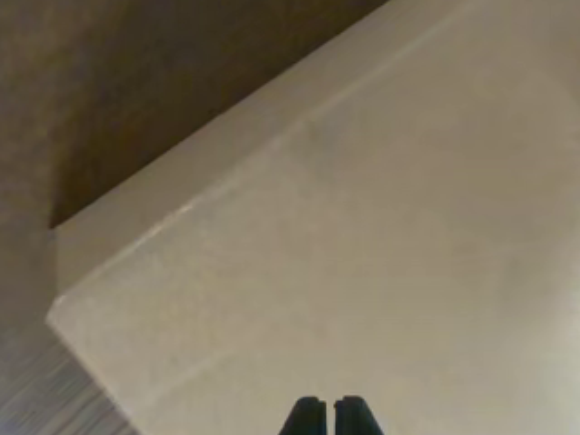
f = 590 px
the surface at (298, 419) vs the surface at (156, 247) farther ... the surface at (156, 247)
the surface at (323, 278) z distance from camera ... 5.2 inches
range to the container at pixel (483, 234) ... 5.6 inches
depth at the surface at (396, 298) ... 5.3 inches
